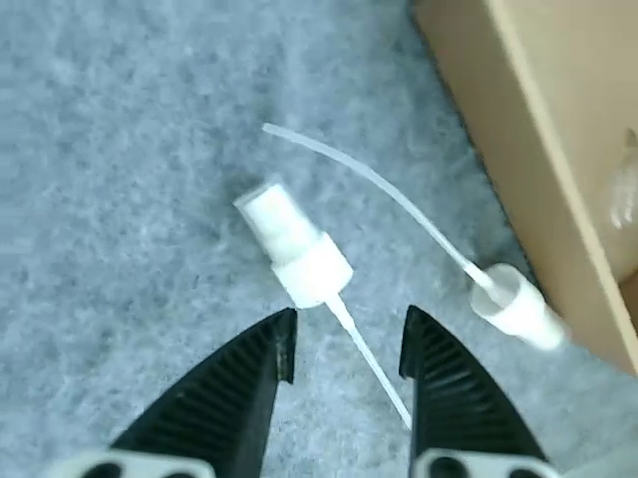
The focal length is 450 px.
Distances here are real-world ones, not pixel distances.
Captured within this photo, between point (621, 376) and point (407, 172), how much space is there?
0.156 metres

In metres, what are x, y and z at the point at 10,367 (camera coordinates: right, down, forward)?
(-0.100, 0.040, 0.140)

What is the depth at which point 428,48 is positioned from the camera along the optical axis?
159mm

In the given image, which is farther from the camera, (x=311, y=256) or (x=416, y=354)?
(x=311, y=256)

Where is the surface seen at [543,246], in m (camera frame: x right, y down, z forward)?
(0.082, 0.003, 0.173)

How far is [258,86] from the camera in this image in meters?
0.147

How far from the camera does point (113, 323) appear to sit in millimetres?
147

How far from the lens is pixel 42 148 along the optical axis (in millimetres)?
132

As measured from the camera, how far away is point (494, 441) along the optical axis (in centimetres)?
8.1

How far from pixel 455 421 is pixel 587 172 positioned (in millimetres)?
149

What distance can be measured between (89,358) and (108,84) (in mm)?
87

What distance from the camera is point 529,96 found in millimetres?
130

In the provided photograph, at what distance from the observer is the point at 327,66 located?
0.152m

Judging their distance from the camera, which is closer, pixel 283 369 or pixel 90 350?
pixel 283 369

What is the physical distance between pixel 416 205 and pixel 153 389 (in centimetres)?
11.5

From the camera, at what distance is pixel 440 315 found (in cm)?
18.3
